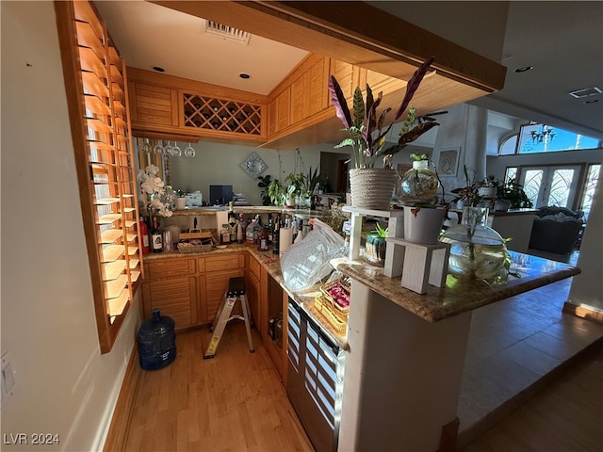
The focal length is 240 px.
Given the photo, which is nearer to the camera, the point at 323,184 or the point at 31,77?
the point at 31,77

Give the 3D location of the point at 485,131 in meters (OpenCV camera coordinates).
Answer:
(3.51, -1.81, 4.64)

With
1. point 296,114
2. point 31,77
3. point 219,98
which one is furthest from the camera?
point 219,98

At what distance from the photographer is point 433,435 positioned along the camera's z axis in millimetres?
1289

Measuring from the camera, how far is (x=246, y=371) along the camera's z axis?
1.96 m

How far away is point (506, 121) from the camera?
8.20 meters

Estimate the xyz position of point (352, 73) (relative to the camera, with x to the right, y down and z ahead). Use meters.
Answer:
(0.28, -0.82, 1.31)

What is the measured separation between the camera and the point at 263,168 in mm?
7195

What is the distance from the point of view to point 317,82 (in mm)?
1628

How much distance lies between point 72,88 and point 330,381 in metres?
1.72

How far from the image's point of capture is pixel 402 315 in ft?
3.31

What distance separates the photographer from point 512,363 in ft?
6.48

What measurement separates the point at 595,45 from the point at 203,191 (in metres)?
6.86

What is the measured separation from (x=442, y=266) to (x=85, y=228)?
1.48 m

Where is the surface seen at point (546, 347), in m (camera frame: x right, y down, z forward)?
(2.18, 1.07, 2.16)

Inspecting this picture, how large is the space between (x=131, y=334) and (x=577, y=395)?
134 inches

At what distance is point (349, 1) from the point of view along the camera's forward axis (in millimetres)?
672

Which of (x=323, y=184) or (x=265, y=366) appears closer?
(x=265, y=366)

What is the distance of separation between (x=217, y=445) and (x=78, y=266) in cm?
125

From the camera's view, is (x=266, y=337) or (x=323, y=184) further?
(x=323, y=184)

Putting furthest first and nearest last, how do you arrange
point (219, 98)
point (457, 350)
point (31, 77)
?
point (219, 98), point (457, 350), point (31, 77)

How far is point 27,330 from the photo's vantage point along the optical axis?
0.75 m

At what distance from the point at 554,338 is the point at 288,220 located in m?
2.72
